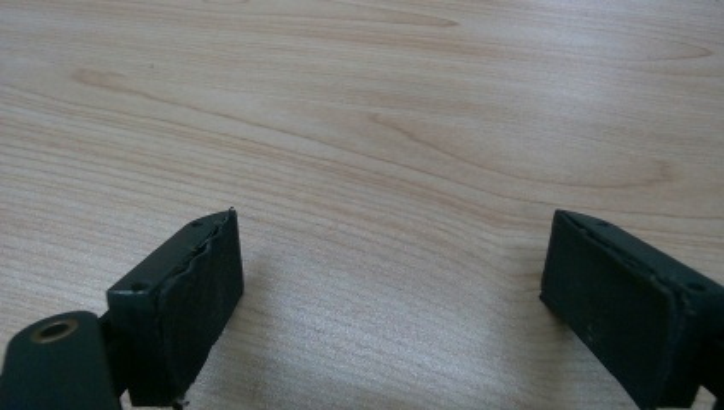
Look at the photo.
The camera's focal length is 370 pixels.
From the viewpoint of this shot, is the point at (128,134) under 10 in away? Yep
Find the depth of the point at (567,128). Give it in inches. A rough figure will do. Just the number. 5
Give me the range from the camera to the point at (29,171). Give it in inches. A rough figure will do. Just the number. 5
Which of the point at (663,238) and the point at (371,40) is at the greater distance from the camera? point at (371,40)
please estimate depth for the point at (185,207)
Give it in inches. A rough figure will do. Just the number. 5
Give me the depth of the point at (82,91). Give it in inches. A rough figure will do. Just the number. 6
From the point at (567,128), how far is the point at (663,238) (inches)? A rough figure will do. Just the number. 2
